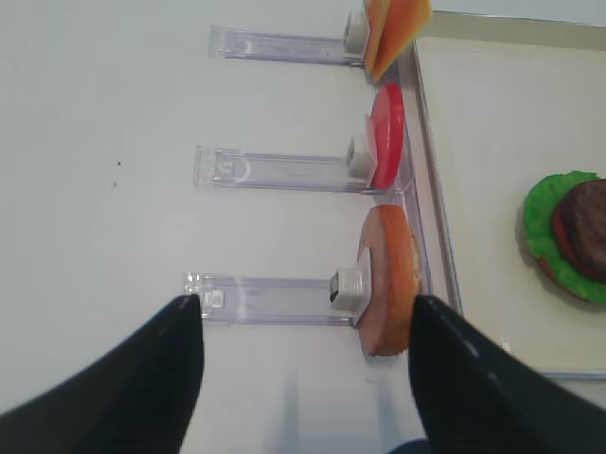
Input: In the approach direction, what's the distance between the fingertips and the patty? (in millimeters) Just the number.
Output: 219
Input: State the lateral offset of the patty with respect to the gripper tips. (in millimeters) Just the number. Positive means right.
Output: +208
